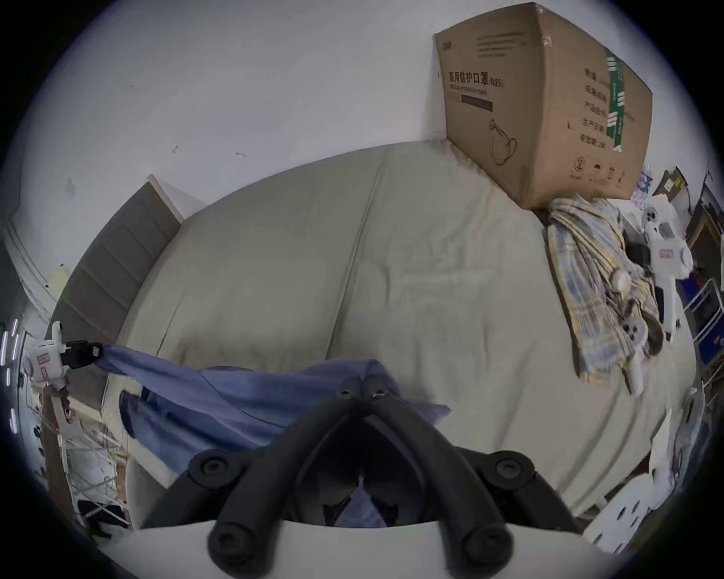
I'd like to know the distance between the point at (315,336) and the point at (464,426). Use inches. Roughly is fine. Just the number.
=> 9
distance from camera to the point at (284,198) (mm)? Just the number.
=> 633
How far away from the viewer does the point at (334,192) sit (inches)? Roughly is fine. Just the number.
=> 23
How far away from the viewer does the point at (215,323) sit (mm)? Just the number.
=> 376
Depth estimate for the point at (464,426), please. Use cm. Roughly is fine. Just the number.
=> 20
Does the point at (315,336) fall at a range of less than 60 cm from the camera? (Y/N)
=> Y
